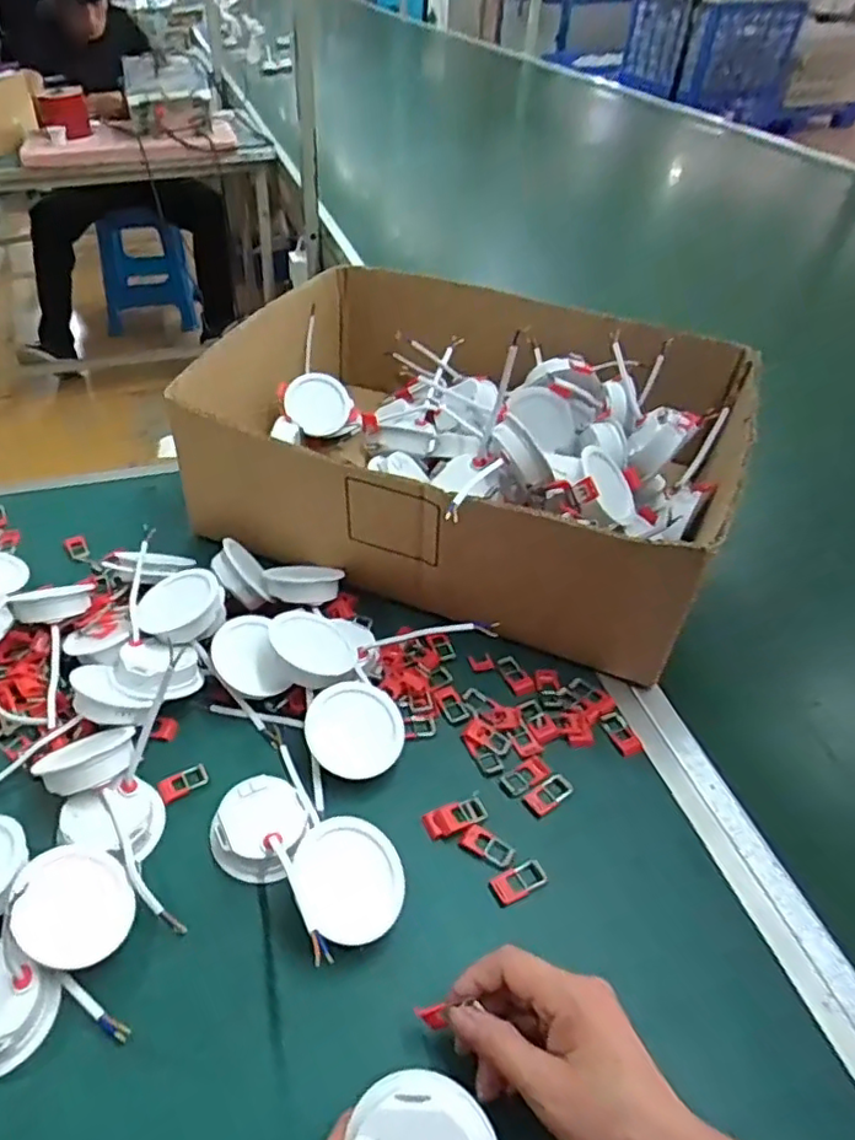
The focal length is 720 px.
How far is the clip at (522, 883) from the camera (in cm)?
47.4
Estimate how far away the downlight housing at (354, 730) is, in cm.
54.3
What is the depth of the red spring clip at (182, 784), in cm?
53.4
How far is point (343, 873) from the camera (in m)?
0.446
